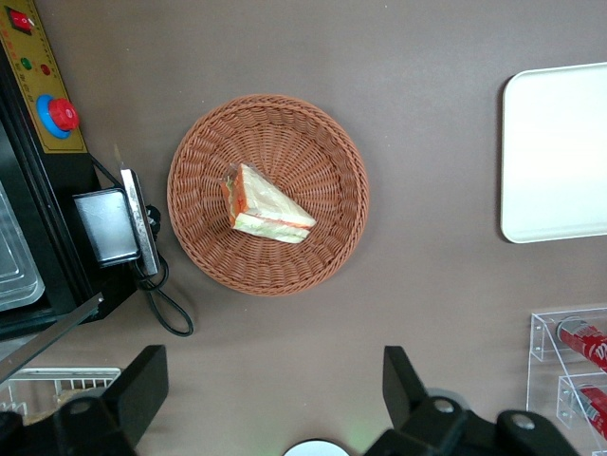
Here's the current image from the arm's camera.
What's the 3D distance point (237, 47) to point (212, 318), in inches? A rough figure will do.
17 inches
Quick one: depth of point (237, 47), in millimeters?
536 millimeters
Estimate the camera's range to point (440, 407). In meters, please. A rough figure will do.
0.10 meters
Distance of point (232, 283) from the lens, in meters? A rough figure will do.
0.56 meters
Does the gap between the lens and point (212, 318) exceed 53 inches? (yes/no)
No
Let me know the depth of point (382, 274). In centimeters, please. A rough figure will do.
62 centimeters
